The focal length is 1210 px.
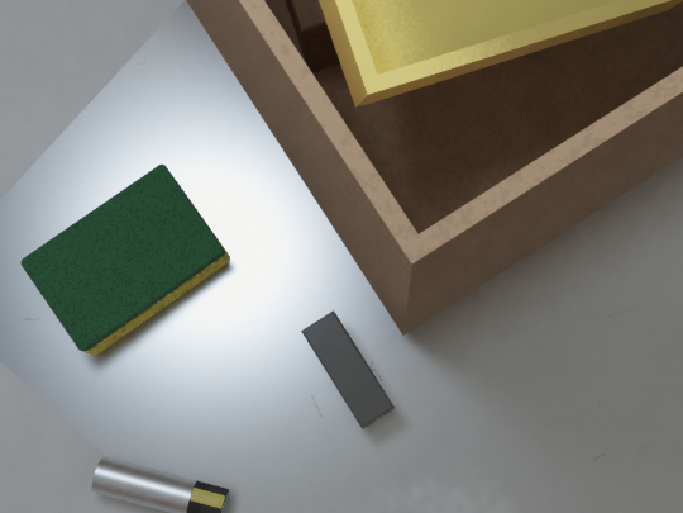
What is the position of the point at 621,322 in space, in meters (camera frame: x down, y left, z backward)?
(0.034, -0.143, -0.614)

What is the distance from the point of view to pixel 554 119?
2.070ft

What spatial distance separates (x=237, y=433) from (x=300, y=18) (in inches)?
8.18

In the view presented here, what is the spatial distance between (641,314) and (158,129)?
269mm

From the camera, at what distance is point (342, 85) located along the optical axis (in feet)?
2.094

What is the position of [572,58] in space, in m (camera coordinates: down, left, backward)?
(-0.104, -0.122, -0.636)

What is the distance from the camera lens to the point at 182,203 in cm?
60.6

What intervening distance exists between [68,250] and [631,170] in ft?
0.902

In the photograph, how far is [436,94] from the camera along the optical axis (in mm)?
636

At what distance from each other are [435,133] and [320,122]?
0.753 feet

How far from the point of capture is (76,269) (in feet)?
1.976

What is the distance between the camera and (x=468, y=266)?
1.662 feet

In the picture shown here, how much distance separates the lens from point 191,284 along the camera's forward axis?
61.6cm

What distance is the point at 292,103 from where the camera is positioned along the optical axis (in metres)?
0.453
